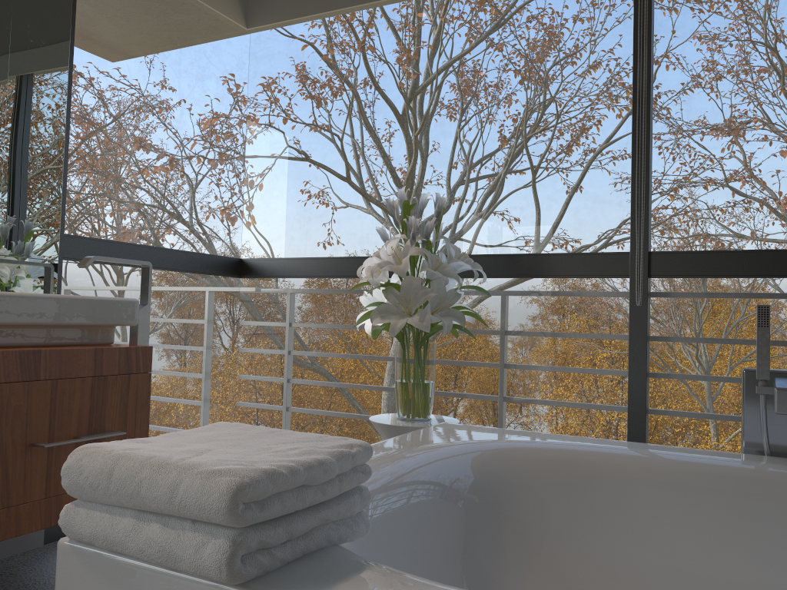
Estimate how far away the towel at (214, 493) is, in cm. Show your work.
Endpoints: (61, 481), (369, 503)
Physical size ≈ 43.4 cm
Size in pixels = √((369 - 61)² + (503 - 481)²) = 309 px
Focal length ≈ 680 px
Distance from the camera = focal length × physical size / size in pixels = 680 × 43.4 / 309 = 95.5 cm
